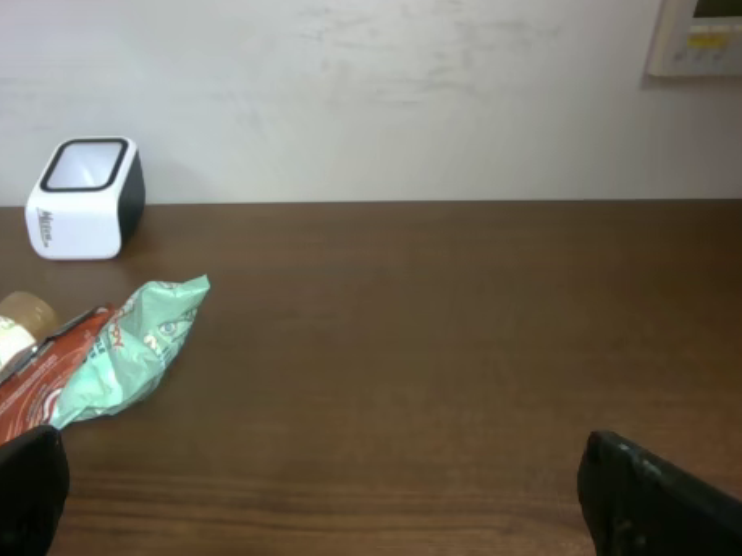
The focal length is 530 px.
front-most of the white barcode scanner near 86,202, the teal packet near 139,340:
The teal packet.
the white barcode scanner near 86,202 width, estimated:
114 millimeters.
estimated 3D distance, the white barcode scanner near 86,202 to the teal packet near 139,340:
225 millimeters.
